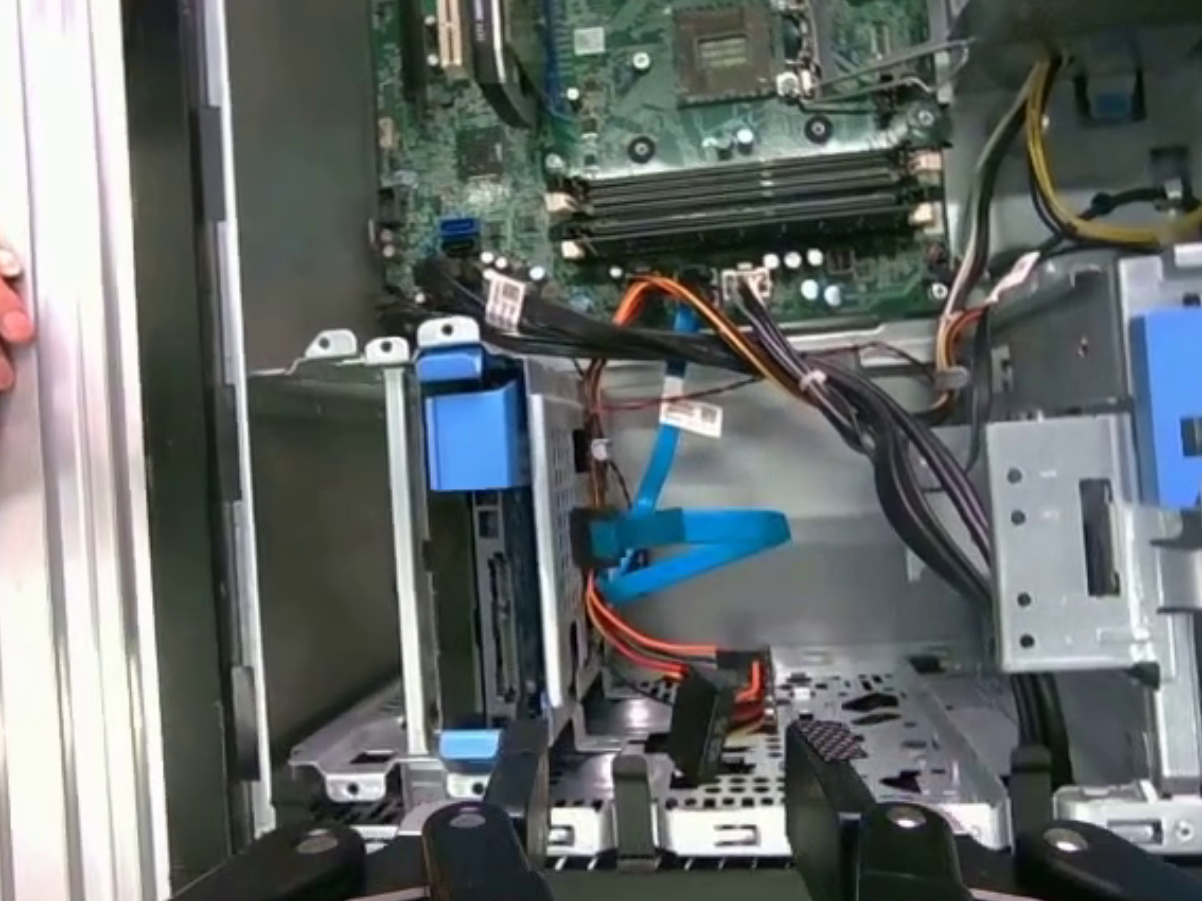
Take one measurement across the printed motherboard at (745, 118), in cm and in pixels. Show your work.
Real size: about 24.8 cm
Opposite edges: (380, 118), (944, 118)
Apparent size = 944 - 380 = 564 px
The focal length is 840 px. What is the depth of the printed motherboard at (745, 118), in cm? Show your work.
Depth = focal length * real size / apparent size = 840 * 24.8 / 564 = 36.9 cm
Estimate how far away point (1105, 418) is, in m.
0.202
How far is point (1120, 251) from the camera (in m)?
0.332
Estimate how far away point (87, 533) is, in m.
0.425
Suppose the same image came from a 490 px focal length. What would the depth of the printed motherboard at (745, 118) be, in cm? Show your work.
Depth = focal length * real size / apparent size = 490 * 24.8 / 564 = 21.5 cm
